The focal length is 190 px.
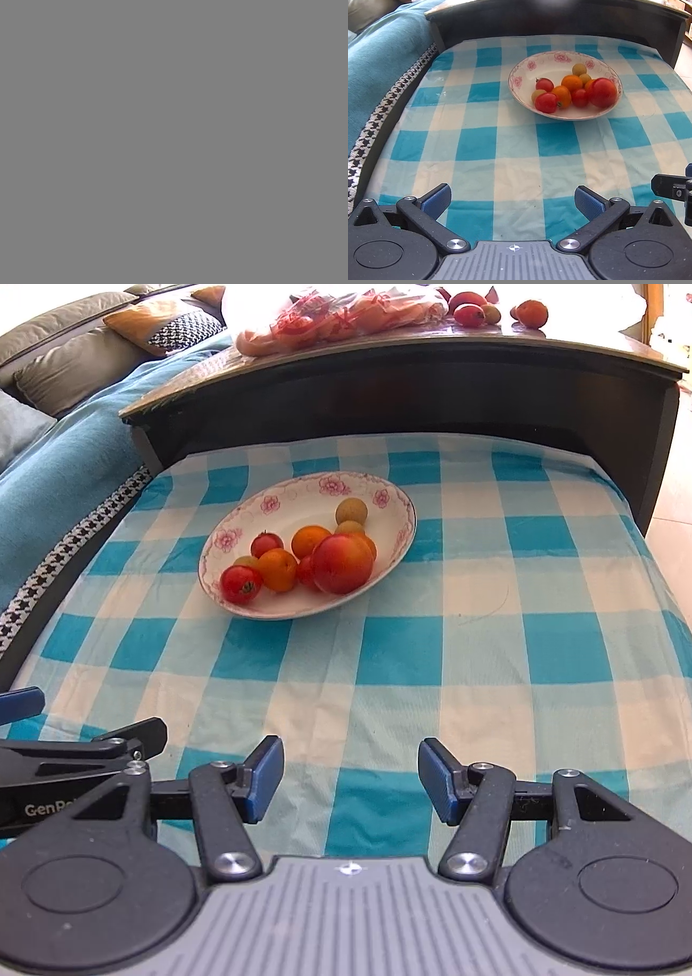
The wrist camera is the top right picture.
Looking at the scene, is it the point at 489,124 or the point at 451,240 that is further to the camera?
the point at 489,124

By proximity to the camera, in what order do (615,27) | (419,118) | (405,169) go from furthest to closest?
(615,27), (419,118), (405,169)

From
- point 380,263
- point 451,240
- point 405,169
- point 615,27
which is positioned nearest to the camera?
point 380,263

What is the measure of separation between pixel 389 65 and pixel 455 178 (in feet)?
0.812

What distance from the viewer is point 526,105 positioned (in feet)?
0.828

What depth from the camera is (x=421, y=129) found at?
0.921ft

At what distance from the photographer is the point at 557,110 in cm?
27.6

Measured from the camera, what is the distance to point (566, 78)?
28.2 cm

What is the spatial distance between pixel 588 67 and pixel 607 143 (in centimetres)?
16.0

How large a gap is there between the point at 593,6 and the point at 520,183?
0.380 meters

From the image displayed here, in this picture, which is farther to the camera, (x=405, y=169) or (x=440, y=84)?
(x=440, y=84)

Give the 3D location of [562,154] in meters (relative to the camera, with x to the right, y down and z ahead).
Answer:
(0.055, 0.019, 0.242)

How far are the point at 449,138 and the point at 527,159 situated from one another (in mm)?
119

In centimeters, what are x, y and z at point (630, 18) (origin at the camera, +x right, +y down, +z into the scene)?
(25.6, -27.9, 32.2)

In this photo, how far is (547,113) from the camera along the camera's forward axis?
0.828 ft

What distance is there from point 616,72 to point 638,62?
82 mm

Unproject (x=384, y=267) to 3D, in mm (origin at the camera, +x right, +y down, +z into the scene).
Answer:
(-42, 39, 39)

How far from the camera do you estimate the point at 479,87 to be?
1.113 feet

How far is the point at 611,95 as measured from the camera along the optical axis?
0.232 metres

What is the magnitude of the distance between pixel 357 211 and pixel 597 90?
0.891 ft

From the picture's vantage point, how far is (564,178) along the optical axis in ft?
0.726

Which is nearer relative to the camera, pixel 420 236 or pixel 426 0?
pixel 420 236

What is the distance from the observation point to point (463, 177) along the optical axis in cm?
23.1
